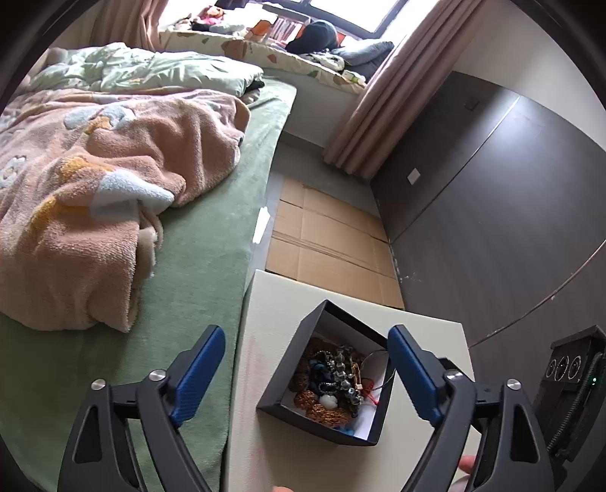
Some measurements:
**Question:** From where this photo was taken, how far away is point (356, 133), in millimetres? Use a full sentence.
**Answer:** Looking through the camera, point (356, 133) is about 1292 millimetres away.

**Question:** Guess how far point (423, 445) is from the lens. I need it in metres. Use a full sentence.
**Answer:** The camera sees point (423, 445) at a depth of 0.217 metres.

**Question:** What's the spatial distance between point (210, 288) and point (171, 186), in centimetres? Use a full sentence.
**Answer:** Point (210, 288) and point (171, 186) sit about 13.3 centimetres from each other.

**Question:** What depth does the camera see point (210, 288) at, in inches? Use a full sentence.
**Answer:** The z-distance from the camera to point (210, 288) is 9.4 inches.

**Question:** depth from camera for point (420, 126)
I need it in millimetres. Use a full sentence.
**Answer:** In camera coordinates, point (420, 126) has a depth of 1223 millimetres.

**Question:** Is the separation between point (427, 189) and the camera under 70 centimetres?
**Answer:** Nope

